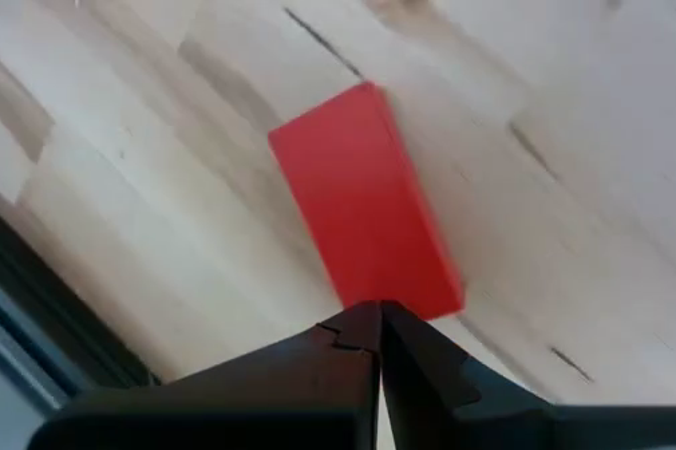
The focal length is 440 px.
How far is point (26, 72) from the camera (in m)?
0.15
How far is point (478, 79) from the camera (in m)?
0.11
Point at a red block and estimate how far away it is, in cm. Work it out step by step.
Location: (339, 149)
Endpoints: (314, 239), (421, 191)
Apparent size = √((421 − 314)² + (239 − 191)²) = 117 px
Actual size ≈ 3.1 cm
Distance from the camera = focal length × actual size / apparent size = 440 × 3.1 / 117 = 11.7 cm
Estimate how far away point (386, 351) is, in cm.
9.1
